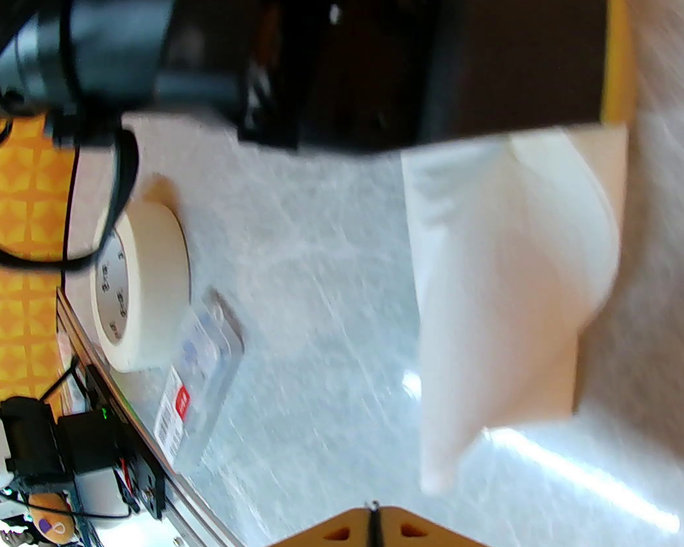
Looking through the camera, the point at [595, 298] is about 107 millimetres away.
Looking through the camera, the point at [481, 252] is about 119 millimetres away.
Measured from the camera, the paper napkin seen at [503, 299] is 116 millimetres away.
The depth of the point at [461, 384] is 118 millimetres.
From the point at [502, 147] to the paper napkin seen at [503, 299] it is 44 millimetres.
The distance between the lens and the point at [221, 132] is 242 millimetres.
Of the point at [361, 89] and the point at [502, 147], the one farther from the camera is the point at [502, 147].
